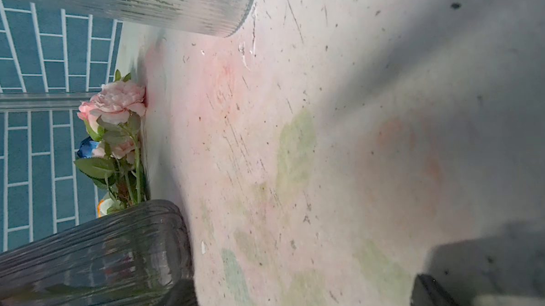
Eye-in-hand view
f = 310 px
### To touch the vase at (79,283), would the camera have to travel farther than the pink rose at (119,98) is from it?
No

### If you swept your gaze across the photo from one side edge to the other, which edge, left or right, should you start from to reach the vase as late as possible?
Right

### If a loop walks image rows from top to bottom, which of the vase or the pink rose at (119,98) does it hit first?
The pink rose

### Sweeping your eyes across from the left edge, would the pink rose at (119,98) be seen after or before the midpoint?
Before

### From the camera's view, if a tape measure were pulled out from the gripper to reach the pink rose at (119,98), which way would it extend, left or right?
Left

